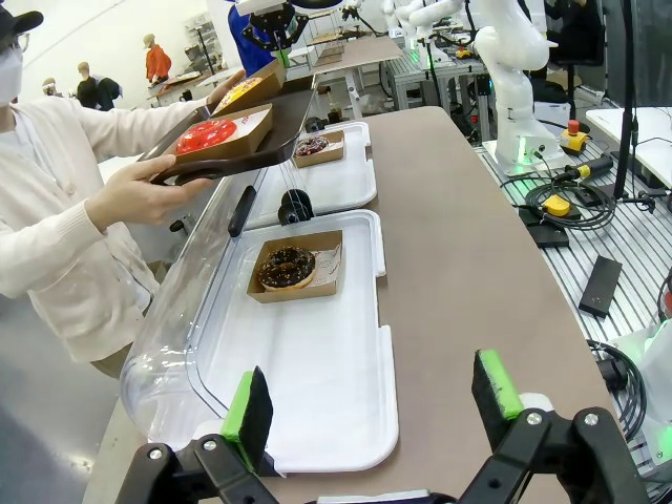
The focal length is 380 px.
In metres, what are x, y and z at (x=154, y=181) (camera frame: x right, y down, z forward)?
(-0.237, -0.100, 0.454)

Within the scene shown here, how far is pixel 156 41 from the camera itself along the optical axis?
3732 millimetres

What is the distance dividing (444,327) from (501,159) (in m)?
0.755

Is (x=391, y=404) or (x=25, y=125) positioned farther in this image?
(x=25, y=125)

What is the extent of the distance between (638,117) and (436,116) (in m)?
0.790

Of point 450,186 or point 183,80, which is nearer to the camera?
point 450,186

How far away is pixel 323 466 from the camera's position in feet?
1.107

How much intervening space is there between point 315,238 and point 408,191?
22.8 cm

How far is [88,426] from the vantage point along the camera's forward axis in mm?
1493

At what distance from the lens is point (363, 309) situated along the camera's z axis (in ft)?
1.706

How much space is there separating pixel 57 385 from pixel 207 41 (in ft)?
13.059

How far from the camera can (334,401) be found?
1.376 ft

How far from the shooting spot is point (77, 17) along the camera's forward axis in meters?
3.235

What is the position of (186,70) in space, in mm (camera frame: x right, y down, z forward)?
(-1837, -2302, 4056)

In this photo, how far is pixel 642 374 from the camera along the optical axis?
42.0 centimetres

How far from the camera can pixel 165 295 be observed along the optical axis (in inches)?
14.27

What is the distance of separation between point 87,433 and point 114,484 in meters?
0.403

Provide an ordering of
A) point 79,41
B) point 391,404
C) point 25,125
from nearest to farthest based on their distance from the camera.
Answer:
point 391,404 → point 25,125 → point 79,41

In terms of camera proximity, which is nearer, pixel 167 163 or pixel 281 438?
pixel 281 438

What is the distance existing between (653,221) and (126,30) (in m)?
5.114

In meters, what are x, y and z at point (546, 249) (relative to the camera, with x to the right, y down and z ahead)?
(0.447, -0.018, 0.722)

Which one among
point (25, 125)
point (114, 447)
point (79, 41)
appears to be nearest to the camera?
point (25, 125)

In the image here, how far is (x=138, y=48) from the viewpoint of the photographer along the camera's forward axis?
12.189 ft
